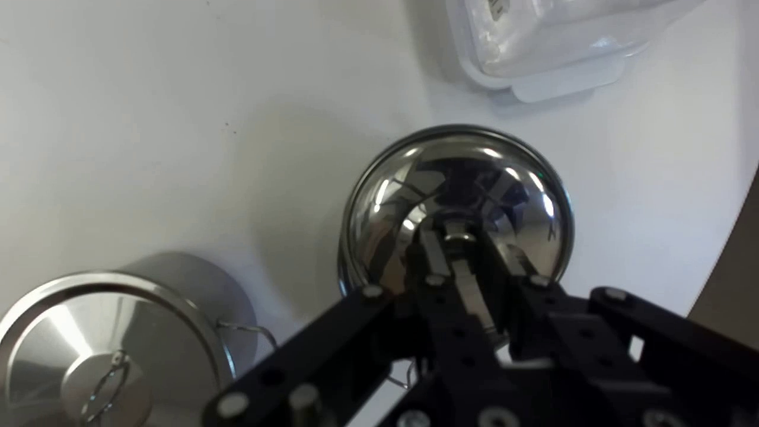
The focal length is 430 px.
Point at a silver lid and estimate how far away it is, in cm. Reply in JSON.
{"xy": [459, 169], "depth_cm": 18.3}
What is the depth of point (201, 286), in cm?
23.7
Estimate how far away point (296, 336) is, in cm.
10.2
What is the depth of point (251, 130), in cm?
23.1
